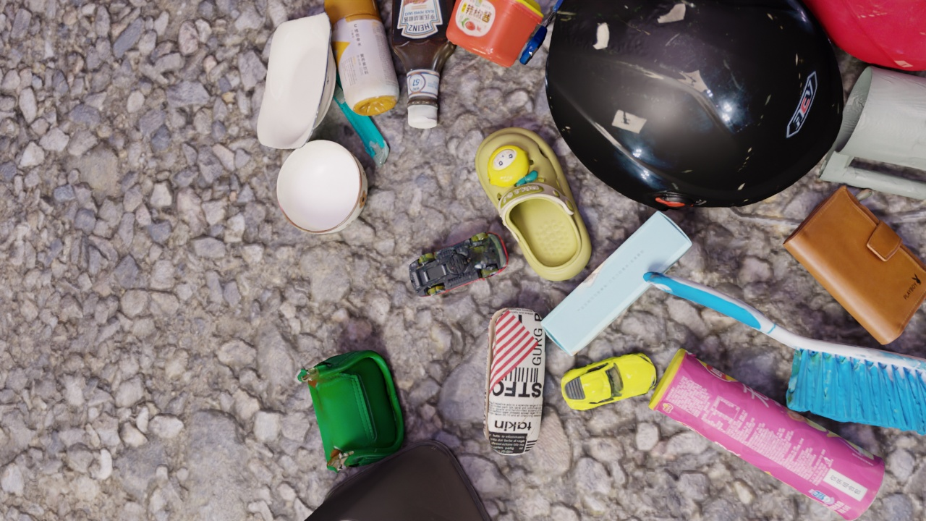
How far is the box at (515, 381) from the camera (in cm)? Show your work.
Edges: (518, 308), (512, 454)
Physical size ≈ 16.7 cm
Size in pixels = √((518 - 512)² + (454 - 308)²) = 146 px
Focal length ≈ 660 px
Distance from the camera = focal length × physical size / size in pixels = 660 × 16.7 / 146 = 75.5 cm
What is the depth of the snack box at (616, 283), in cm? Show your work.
Edges: (555, 343), (679, 226)
Physical size ≈ 18.2 cm
Size in pixels = √((679 - 555)² + (343 - 226)²) = 170 px
Distance from the camera = focal length × physical size / size in pixels = 660 × 18.2 / 170 = 70.7 cm
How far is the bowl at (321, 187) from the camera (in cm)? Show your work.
Edges: (320, 140), (320, 234)
Physical size ≈ 11.7 cm
Size in pixels = 234 - 140 = 94 px
Distance from the camera = focal length × physical size / size in pixels = 660 × 11.7 / 94 = 82.1 cm
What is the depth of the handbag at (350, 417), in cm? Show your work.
Edges: (337, 355), (373, 463)
Physical size ≈ 13.1 cm
Size in pixels = √((373 - 337)² + (463 - 355)²) = 114 px
Distance from the camera = focal length × physical size / size in pixels = 660 × 13.1 / 114 = 75.8 cm
